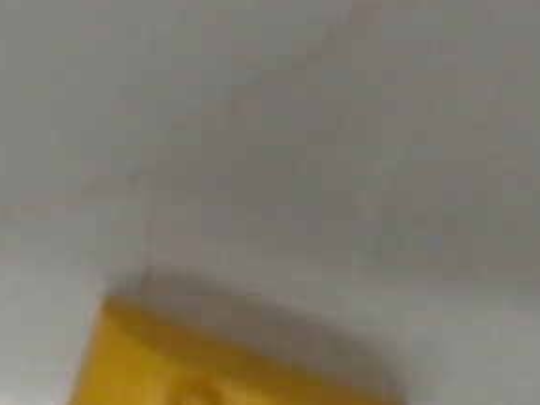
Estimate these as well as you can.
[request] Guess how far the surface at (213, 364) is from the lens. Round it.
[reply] Depth: 13 centimeters.
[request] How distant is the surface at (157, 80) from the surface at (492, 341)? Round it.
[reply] Best guess: 8 centimeters.
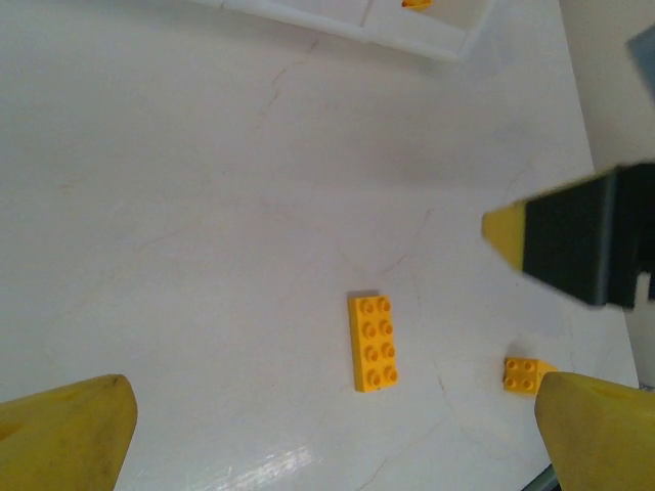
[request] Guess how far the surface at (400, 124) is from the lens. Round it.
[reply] Depth: 35 centimeters.
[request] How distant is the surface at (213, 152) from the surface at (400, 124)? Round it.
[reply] Best guess: 18 centimeters.
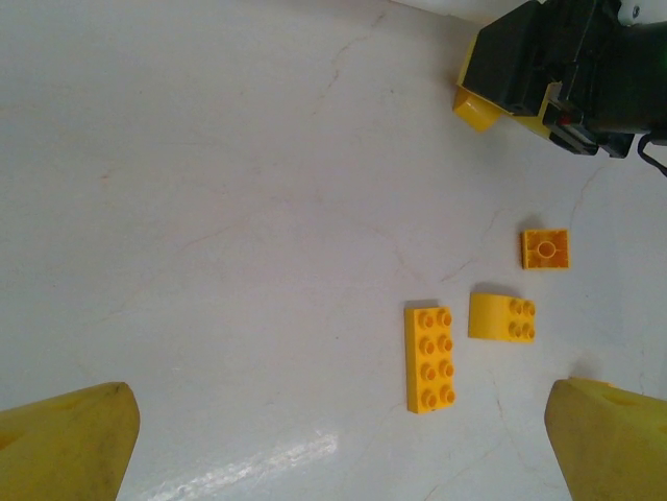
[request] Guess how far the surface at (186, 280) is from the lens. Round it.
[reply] Depth: 19 centimeters.
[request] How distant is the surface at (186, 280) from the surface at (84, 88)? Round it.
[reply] Best guess: 9 centimeters.
